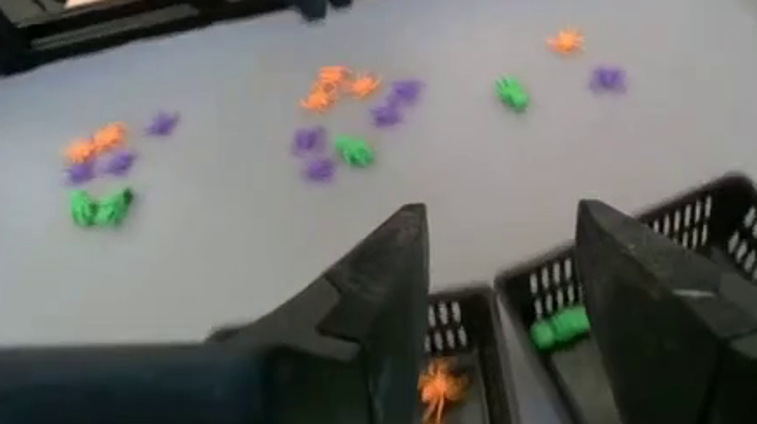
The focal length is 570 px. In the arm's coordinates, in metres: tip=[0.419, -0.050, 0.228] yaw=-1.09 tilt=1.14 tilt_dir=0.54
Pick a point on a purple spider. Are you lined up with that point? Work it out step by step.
Purple spider: pixel (610, 82)
Where the gripper would land if lowered straight down: below the image
Gap right in the image ≈ 0.091 m
Gap up in the image ≈ 0.286 m
Image right, in the arm's axes = (cos(yaw), sin(yaw)) = (cos(-1.09), sin(-1.09)) = (0.462, -0.887)
Image up, in the arm's axes = (-sin(yaw), cos(yaw)) = (0.887, 0.462)
Move = gap right · image right + gap up · image up = 0.091 · (0.462, -0.887) + 0.286 · (0.887, 0.462) = (0.296, 0.051) m
Goal = tip + move = (0.419, -0.050) + (0.296, 0.051) = (0.715, 0.001) m
Distance to move = √(0.296² + 0.051²) = 0.300 m
Lined up (within 0.02 m)? 0.300 ≥ 0.02, so no
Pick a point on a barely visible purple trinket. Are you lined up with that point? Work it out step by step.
Barely visible purple trinket: pixel (310, 139)
Where the gripper would land if lowered straight down: below the image
Gap right in the image ≈ -0.150 m
Gap up in the image ≈ 0.259 m
Image right, in the arm's axes = (cos(yaw), sin(yaw)) = (cos(-1.09), sin(-1.09)) = (0.462, -0.887)
Image up, in the arm's axes = (-sin(yaw), cos(yaw)) = (0.887, 0.462)
Move = gap right · image right + gap up · image up = -0.150 · (0.462, -0.887) + 0.259 · (0.887, 0.462) = (0.160, 0.253) m
Goal = tip + move = (0.419, -0.050) + (0.160, 0.253) = (0.579, 0.203) m
Distance to move = √(0.160² + 0.253²) = 0.299 m
Lined up (within 0.02 m)? 0.299 ≥ 0.02, so no
